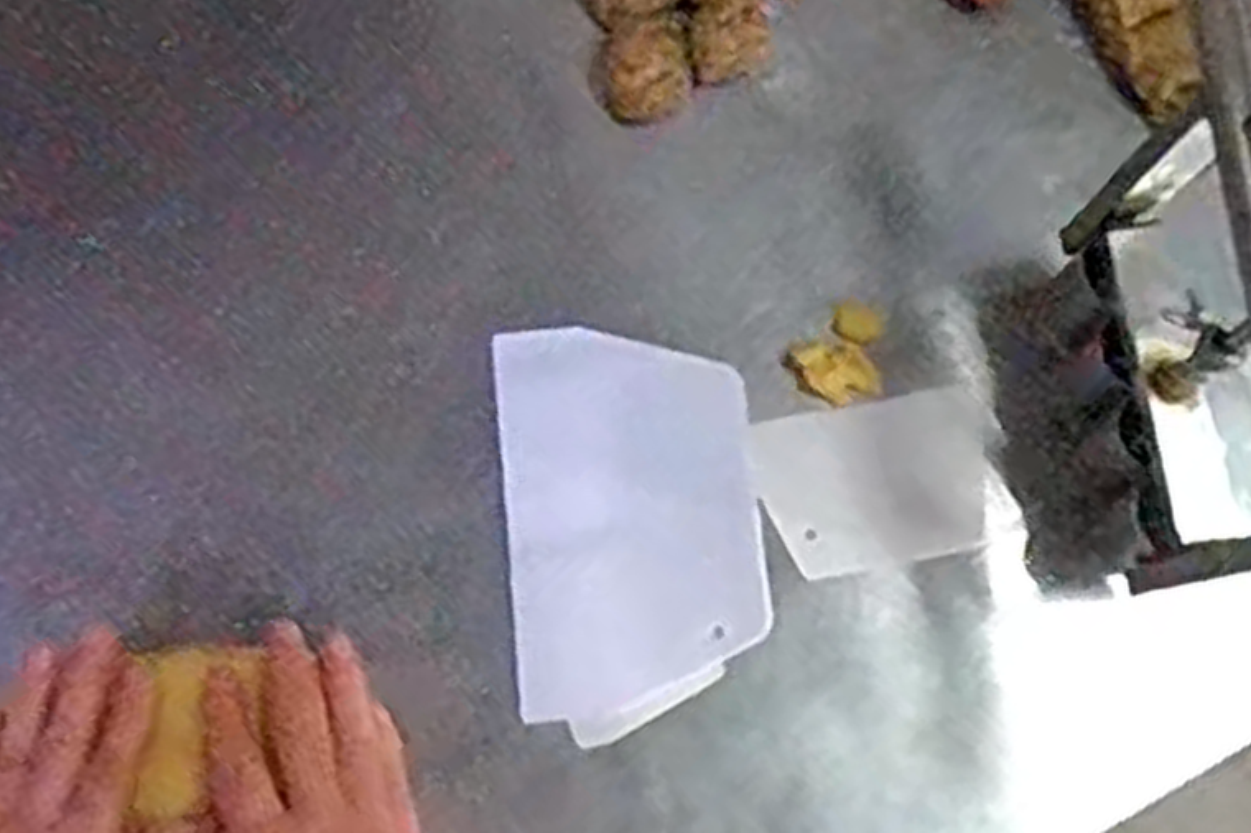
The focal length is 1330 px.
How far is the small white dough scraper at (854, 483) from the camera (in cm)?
65.0
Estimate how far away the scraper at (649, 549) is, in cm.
64.2
